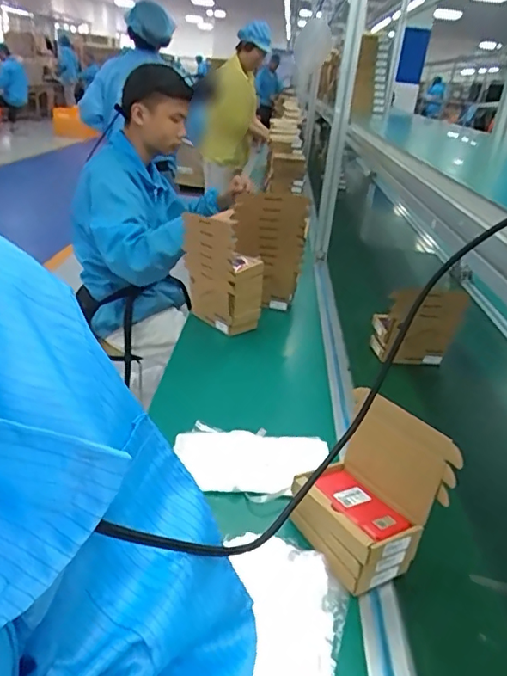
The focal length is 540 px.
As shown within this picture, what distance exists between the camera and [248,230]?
1212mm

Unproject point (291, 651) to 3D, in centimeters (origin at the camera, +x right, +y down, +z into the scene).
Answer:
(3.7, 30.2, 52.4)

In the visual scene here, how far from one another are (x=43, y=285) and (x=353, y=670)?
1.565 feet

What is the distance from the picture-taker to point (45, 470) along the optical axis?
0.17 metres

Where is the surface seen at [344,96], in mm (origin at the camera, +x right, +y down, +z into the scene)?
(237, -631, 1426)

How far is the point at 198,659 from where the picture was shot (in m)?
0.30

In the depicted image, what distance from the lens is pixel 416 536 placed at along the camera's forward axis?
1.941 ft

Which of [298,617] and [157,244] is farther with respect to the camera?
[157,244]

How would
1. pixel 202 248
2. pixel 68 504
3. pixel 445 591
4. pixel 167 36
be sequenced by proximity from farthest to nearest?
pixel 167 36
pixel 202 248
pixel 445 591
pixel 68 504

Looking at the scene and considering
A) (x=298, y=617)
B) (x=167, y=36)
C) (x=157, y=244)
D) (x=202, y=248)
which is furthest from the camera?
(x=167, y=36)

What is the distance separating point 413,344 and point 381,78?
4.892ft

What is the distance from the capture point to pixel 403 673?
1.739ft

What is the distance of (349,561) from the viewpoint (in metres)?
0.58

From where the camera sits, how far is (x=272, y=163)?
2300 millimetres

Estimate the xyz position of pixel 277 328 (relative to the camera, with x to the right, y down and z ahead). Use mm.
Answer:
(58, -23, 1283)

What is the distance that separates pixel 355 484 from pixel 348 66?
3.883ft

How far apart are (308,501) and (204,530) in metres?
0.33

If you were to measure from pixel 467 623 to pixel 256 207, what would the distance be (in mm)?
864

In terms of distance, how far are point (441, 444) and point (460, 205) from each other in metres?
0.24

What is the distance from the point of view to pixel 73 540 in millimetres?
177

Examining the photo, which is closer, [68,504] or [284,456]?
[68,504]

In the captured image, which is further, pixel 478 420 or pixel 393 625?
pixel 478 420

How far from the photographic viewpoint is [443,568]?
64.1cm
